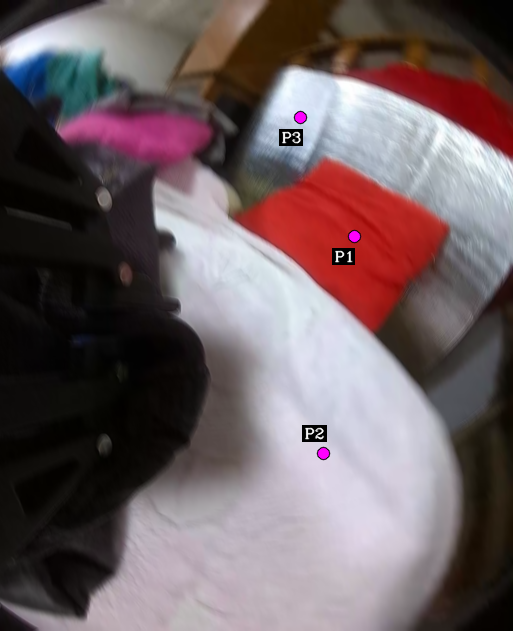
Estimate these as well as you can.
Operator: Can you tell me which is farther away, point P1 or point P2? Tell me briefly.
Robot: Point P1, by depth.
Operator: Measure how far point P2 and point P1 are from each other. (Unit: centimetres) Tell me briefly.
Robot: They're about 43.3 cm apart.
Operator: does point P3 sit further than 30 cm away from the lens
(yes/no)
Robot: yes
